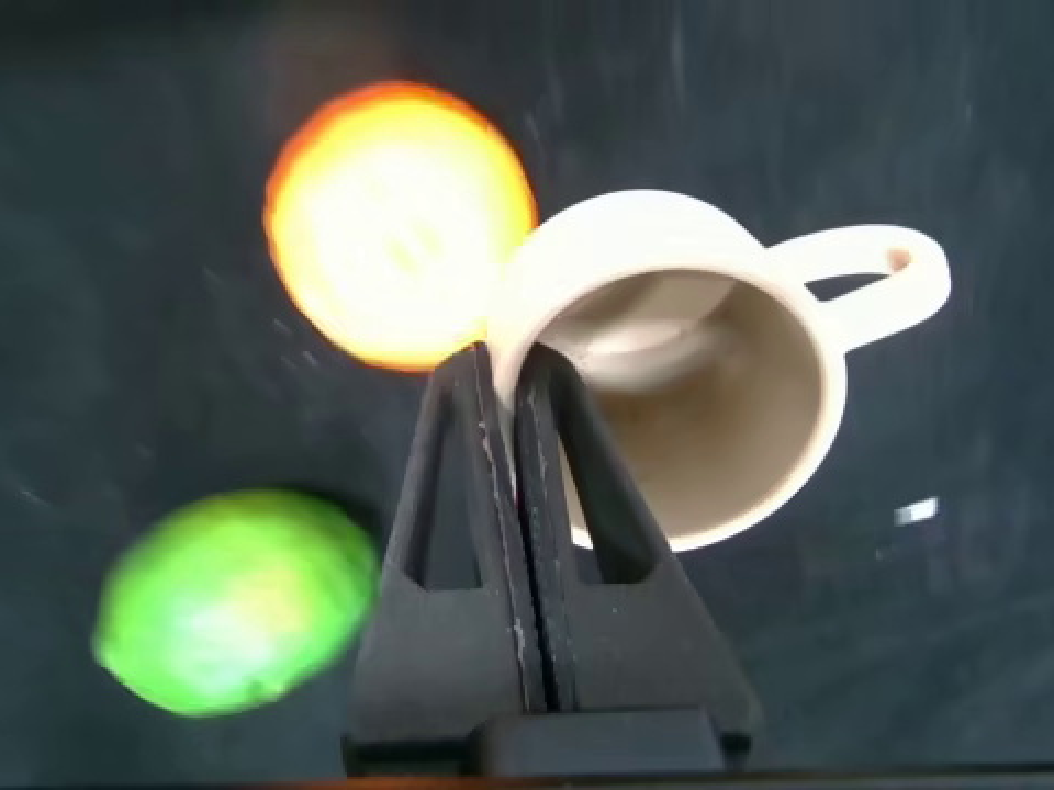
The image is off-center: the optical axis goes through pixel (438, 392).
What is the position of the green lime expressed in the camera frame? Axes: x right, y down, z forward. Answer in inches.
(-2.2, 2.2, 7.6)
Give the 3D coordinates of the cream mug relative to the camera origin, in inches, with the axis convention x right, y down, z forward.
(1.9, -0.2, 5.1)
